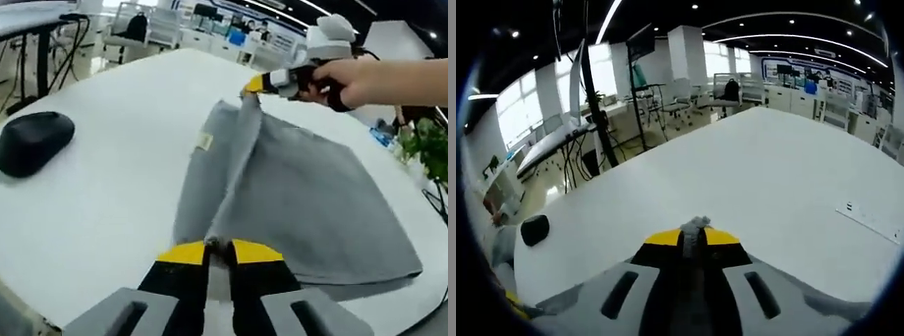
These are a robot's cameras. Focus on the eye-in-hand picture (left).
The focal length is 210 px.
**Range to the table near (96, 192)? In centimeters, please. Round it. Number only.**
15

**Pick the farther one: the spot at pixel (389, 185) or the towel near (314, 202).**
spot at pixel (389, 185)

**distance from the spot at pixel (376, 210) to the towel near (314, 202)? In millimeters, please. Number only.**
165

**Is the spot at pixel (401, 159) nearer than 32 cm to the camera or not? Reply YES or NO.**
NO

